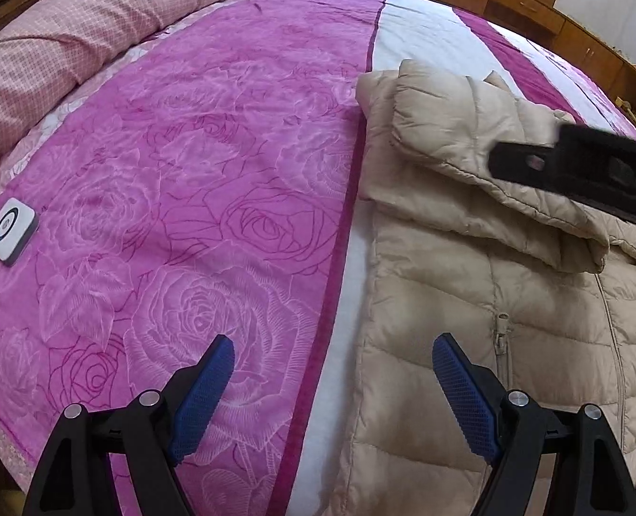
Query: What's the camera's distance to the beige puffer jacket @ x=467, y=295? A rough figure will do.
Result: Close to 156 mm.
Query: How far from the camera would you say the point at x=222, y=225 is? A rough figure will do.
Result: Close to 192 mm.
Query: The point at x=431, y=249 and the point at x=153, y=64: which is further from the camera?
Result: It would be the point at x=153, y=64.
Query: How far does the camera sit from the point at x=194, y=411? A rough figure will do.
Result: Somewhere near 76 mm.
